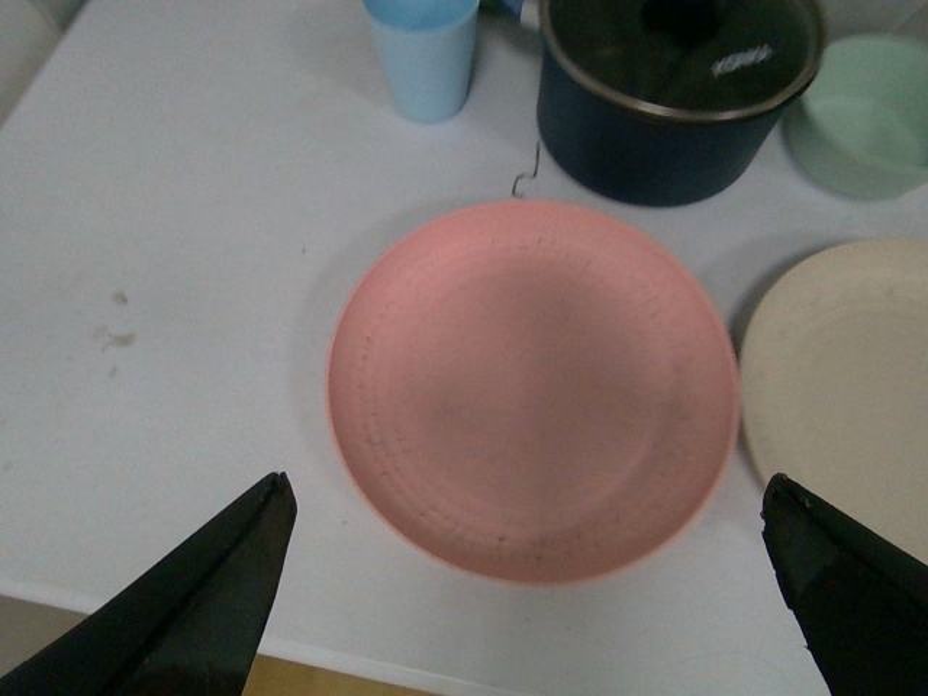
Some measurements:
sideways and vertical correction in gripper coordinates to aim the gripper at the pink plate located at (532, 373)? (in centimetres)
3.6 cm to the right / 12.5 cm down.
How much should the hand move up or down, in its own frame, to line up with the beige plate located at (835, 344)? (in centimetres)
11.1 cm down.
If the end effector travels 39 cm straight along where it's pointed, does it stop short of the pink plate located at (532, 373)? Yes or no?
No.
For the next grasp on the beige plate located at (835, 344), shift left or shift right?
Right.
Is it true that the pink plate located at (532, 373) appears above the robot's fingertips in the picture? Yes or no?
Yes.
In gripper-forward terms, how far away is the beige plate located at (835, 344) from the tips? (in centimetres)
Around 25.1 cm.
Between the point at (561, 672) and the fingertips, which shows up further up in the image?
The fingertips.
